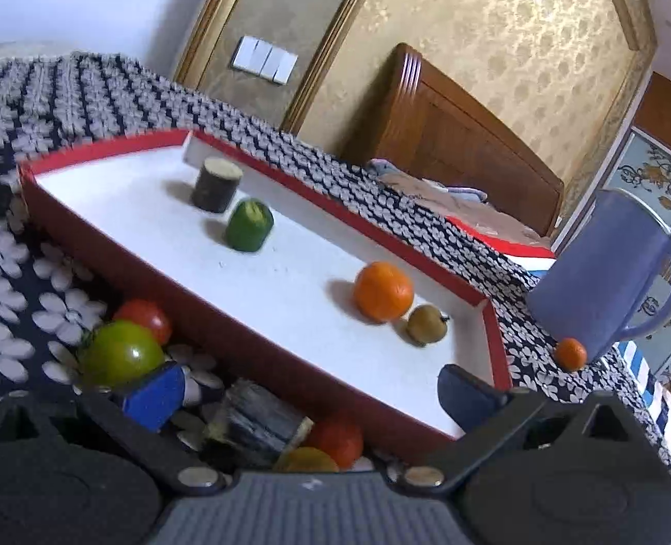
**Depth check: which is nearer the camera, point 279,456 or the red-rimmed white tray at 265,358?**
point 279,456

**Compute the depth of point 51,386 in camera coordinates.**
approximately 11.1 centimeters

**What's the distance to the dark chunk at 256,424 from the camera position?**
approximately 13.0 centimeters

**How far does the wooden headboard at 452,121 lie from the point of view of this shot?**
approximately 136.4 centimeters

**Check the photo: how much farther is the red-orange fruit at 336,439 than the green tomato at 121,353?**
approximately 2.4 centimeters

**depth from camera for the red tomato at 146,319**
approximately 15.5 centimeters

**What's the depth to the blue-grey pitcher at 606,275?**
approximately 42.7 centimeters

